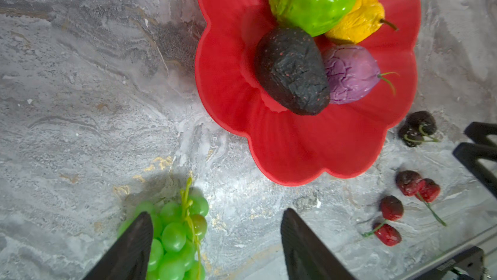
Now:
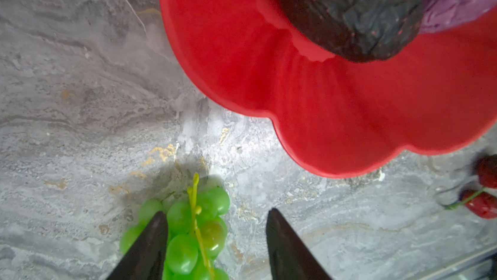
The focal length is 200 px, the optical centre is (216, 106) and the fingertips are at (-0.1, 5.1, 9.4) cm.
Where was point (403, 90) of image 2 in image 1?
[325, 136]
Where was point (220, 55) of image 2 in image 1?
[220, 94]
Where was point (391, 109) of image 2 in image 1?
[318, 147]
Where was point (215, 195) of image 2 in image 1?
[200, 200]
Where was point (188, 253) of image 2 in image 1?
[179, 236]
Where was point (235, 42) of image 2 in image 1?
[228, 89]
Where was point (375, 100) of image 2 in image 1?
[309, 140]
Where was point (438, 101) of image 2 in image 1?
[345, 145]
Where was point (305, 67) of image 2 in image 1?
[268, 114]
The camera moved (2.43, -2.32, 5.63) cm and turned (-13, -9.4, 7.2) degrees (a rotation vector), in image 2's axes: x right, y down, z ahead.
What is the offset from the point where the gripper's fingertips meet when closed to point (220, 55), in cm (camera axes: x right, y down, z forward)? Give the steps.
Match in image 1: (220, 94)
Lens distortion: small
Without the rotation = (220, 94) rotated by (13, 9.4, -7.2) degrees = (250, 44)
Shift in x = 250 - 220 = 30 px
Pixels from centre = 250 - 216 = 34 px
Depth = (focal length * move right - pixels from centre * move ahead) / shift = (200 * 2.43 - 34 * 5.63) / 30 = (486 - 191.42) / 30 = 294.58 / 30 = 9.8 cm
Right of the camera = (x - centre x) * depth / focal length = (220 - 216) * 9.8 / 200 = 0.2 cm
Down from the camera = (y - centre y) * depth / focal length = (55 - 106) * 9.8 / 200 = -2.5 cm
From the fingertips = (right, down, depth) - fingertips = (0.2, -2.5, 9.8) - (-0.1, 5.1, 9.4) = (0.3, -7.6, 0.4) cm
Would closing now pinch that exact spot? no
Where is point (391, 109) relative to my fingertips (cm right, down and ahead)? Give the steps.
Match in image 1: (318, 147)
Lens distortion: small
Without the rotation = (318, 147) rotated by (13, 9.4, -7.2) degrees = (364, 87)
Shift in x = 364 - 391 = -27 px
Pixels from centre = 364 - 216 = 148 px
Depth = (focal length * move right - pixels from centre * move ahead) / shift = (200 * 2.43 - 148 * 5.63) / (-27) = (486 - 833.24) / (-27) = -347.24 / (-27) = 12.9 cm
Right of the camera = (x - centre x) * depth / focal length = (391 - 216) * 12.9 / 200 = 11.3 cm
Down from the camera = (y - centre y) * depth / focal length = (109 - 106) * 12.9 / 200 = 0.2 cm
From the fingertips = (right, down, depth) - fingertips = (11.3, 0.2, 12.9) - (-0.1, 5.1, 9.4) = (11.4, -4.9, 3.5) cm
Would closing now pinch that exact spot? no
